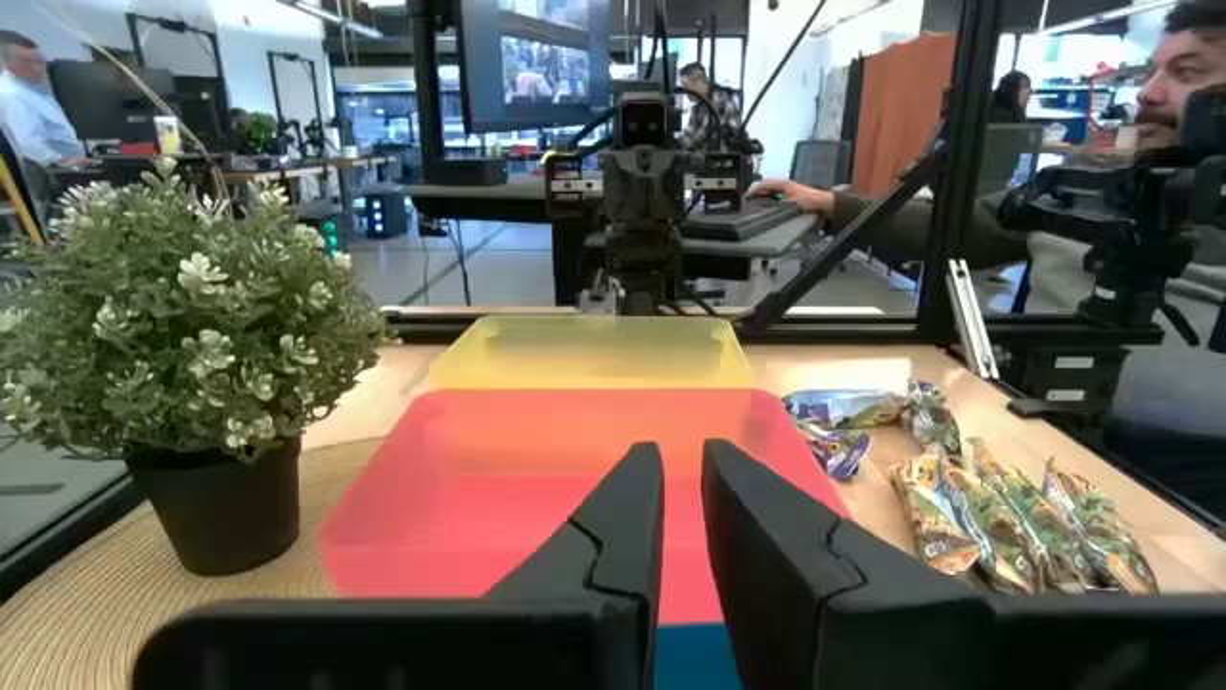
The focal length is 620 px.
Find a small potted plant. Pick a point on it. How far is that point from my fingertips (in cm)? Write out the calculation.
Where the fingertips would meet: at (675, 460), depth ≈ 11.0 cm
Small potted plant: at (194, 328), depth ≈ 29.6 cm
Ahead = object depth - fingertip depth = 29.6 - 11.0 = 18.6 cm
Right of the fingertips ≈ -21.4 cm
Down from the fingertips ≈ -3.0 cm
Distance = √(ahead² + right² + down²) = √(18.6² + (-21.4)² + (-3.0)²) = 28.5 cm
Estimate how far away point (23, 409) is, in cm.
26.5
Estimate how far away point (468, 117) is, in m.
1.16
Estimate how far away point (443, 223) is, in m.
1.68
